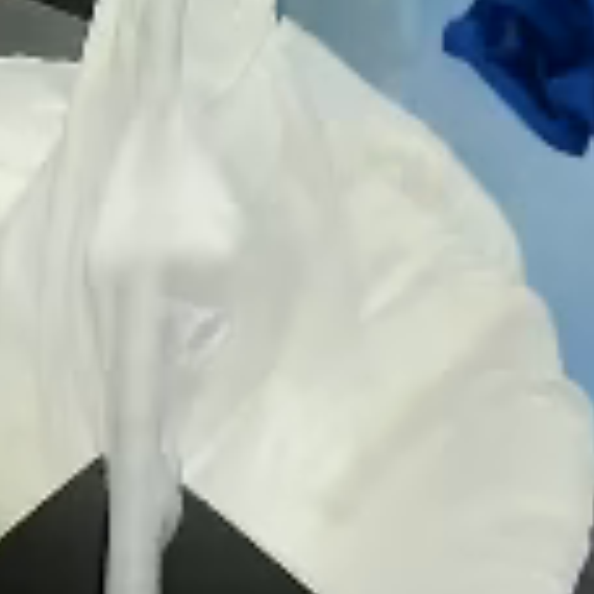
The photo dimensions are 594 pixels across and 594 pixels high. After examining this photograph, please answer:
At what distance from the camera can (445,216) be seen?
2.013ft

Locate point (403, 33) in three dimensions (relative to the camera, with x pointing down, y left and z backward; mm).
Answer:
(-166, -66, -783)

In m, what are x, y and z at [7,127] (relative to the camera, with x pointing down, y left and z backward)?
(-0.097, 0.163, -0.666)

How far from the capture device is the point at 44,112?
0.682m

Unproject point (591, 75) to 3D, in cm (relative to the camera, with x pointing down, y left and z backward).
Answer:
(-12.2, -16.1, -70.4)

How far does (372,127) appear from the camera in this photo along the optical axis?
0.658 meters

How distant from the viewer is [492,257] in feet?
1.958

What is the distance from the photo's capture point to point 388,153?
0.641 meters

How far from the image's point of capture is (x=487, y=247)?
23.67 inches

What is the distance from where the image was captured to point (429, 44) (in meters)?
0.777

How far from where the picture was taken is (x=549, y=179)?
692 millimetres

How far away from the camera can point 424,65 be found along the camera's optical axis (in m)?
0.764

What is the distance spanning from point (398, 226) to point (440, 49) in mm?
219
